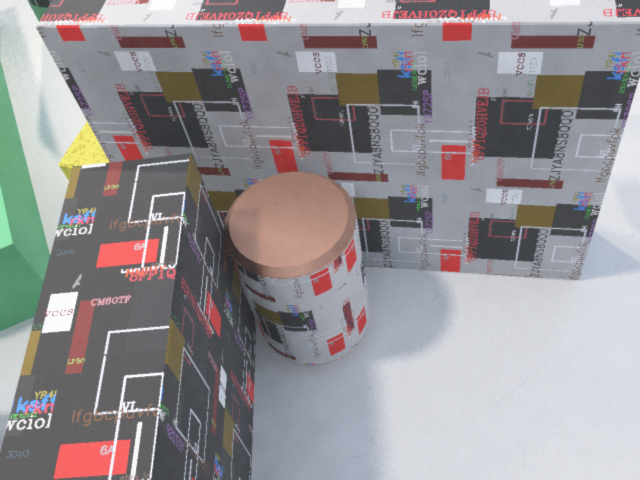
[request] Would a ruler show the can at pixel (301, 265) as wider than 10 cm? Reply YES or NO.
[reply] NO
